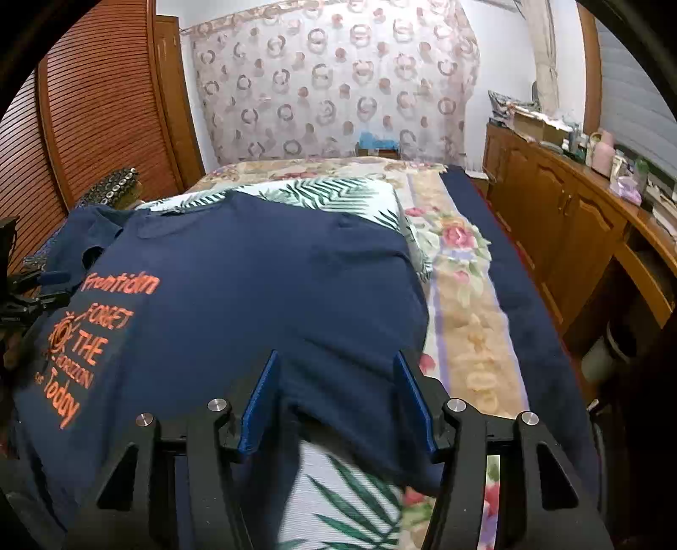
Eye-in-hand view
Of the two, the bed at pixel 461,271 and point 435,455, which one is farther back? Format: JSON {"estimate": "bed at pixel 461,271"}
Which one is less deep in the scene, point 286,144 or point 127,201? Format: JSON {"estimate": "point 127,201"}
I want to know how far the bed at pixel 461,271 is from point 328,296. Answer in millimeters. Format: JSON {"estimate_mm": 518}
